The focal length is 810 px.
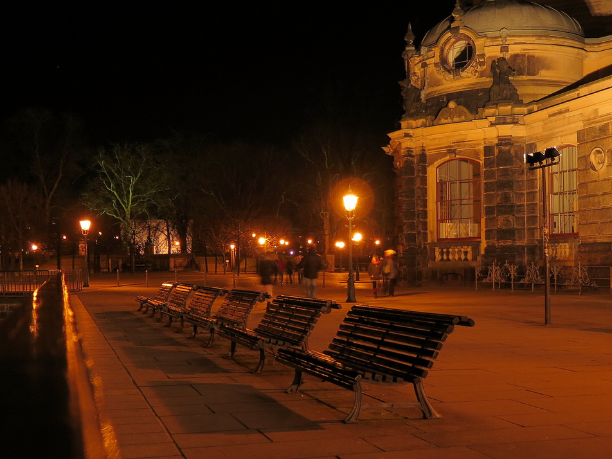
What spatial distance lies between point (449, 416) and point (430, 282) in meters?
32.9

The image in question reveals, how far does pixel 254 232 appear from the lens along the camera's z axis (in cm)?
6155

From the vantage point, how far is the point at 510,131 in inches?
1469

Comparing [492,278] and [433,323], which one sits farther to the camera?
[492,278]

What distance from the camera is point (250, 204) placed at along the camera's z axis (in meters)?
63.5

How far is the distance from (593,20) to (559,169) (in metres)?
15.8

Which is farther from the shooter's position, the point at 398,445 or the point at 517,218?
the point at 517,218

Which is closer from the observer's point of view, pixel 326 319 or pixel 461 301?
pixel 326 319

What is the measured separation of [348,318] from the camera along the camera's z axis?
8.12 m

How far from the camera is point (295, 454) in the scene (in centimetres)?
550

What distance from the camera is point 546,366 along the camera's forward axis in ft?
33.1

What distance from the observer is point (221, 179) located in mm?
63955

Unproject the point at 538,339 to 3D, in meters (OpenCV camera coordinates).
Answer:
(3.87, 1.84, 13.46)

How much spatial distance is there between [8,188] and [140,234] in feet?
43.5

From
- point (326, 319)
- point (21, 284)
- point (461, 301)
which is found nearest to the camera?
point (326, 319)

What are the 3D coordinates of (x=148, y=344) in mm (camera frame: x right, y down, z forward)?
(-2466, 1802, 12489)

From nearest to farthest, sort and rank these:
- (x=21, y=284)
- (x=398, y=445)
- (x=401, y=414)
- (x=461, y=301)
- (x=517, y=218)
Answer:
(x=398, y=445) → (x=401, y=414) → (x=461, y=301) → (x=21, y=284) → (x=517, y=218)

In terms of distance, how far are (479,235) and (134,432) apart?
3450 centimetres

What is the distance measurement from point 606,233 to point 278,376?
2497cm

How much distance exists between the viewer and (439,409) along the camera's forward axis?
7207mm

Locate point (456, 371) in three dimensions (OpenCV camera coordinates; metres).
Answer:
(1.81, 1.71, 9.71)

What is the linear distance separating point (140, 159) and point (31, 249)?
44.4 feet

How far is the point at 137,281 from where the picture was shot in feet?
154
